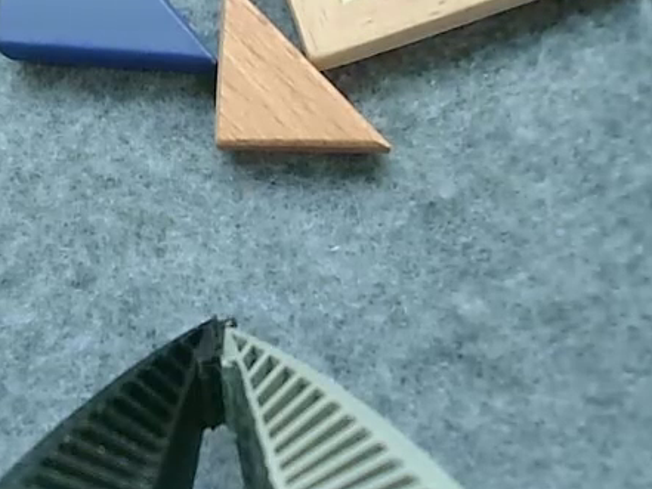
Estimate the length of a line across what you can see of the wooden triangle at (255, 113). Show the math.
Actual size ≈ 2.3 cm
Opposite edges: (222, 147), (308, 62)
Size in the image = sqrt((308 - 222)^2 + (147 - 62)^2) = 121 px
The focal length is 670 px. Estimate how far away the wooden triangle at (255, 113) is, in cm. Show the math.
Distance from the camera = focal length * actual size / size in the image = 670 * 2.3 / 121 = 12.7 cm
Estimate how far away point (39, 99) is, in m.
0.146
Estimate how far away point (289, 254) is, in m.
0.136
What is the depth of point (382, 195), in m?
0.134
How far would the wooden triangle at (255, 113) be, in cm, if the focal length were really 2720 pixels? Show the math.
Distance from the camera = focal length * actual size / size in the image = 2720 * 2.3 / 121 = 51.7 cm
